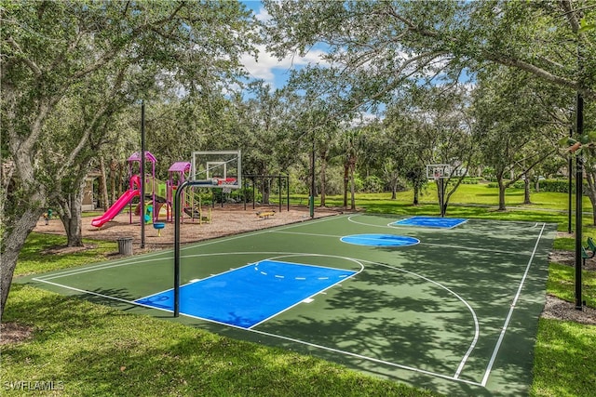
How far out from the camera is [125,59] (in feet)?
29.1

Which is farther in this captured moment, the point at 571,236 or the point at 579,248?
the point at 571,236

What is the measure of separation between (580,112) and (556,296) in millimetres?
4275

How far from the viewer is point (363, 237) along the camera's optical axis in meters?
18.5

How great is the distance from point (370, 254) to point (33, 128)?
10863 millimetres

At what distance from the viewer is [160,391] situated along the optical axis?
204 inches

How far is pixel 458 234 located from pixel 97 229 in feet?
59.1

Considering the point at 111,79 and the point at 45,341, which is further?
the point at 111,79

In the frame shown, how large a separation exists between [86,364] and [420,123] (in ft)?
90.1

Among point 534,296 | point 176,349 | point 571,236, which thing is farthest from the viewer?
point 571,236

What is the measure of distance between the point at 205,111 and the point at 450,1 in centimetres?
594

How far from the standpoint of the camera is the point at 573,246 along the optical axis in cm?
1556

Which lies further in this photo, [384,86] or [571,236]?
[571,236]

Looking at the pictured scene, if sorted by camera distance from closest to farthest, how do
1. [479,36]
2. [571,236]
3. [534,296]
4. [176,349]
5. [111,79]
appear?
[176,349], [479,36], [534,296], [111,79], [571,236]

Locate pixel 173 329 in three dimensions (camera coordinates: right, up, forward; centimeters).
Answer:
(-230, -243, 727)

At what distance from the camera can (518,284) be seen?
34.1 ft

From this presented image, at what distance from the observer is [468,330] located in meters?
7.33

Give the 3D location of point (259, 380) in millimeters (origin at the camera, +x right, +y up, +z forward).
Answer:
(-538, -2542, 5469)

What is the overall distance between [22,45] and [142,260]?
300 inches

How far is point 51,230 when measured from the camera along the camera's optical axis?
20297mm

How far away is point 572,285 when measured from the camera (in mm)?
10102

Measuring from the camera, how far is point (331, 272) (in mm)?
11680

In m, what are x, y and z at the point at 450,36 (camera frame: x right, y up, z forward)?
(2.89, 3.08, 7.46)
